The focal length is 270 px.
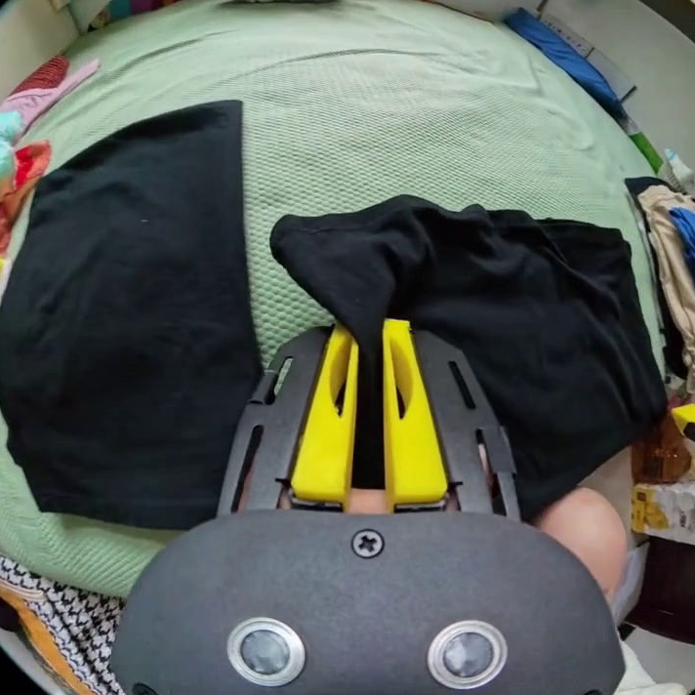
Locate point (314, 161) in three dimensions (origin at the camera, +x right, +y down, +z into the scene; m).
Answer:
(-0.042, -0.213, 0.274)

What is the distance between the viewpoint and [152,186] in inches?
8.45

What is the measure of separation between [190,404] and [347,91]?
459 mm

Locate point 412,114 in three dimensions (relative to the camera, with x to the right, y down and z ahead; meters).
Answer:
(0.089, -0.344, 0.310)

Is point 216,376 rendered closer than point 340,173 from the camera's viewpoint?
Yes

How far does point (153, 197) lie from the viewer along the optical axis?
0.700 ft

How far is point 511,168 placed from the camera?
0.319 m

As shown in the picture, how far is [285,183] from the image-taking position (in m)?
0.265

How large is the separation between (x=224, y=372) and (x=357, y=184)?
0.239 meters

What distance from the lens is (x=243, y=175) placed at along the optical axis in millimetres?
233

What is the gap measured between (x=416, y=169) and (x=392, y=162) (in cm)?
3.1

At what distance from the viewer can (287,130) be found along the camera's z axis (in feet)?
0.910

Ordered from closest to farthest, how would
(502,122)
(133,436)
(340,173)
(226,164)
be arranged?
(133,436), (226,164), (340,173), (502,122)

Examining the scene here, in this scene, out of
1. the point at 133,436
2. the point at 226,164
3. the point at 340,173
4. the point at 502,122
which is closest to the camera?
the point at 133,436

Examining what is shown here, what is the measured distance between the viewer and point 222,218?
0.736 feet

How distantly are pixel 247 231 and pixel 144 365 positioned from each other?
15.6cm

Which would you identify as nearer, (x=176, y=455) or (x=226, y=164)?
(x=176, y=455)

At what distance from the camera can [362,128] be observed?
292mm

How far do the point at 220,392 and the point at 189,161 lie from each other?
0.241m

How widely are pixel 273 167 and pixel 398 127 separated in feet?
0.612

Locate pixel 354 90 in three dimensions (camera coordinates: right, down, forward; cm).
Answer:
(0.1, -39.3, 31.0)

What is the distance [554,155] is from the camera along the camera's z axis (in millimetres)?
345

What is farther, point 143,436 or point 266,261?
point 266,261
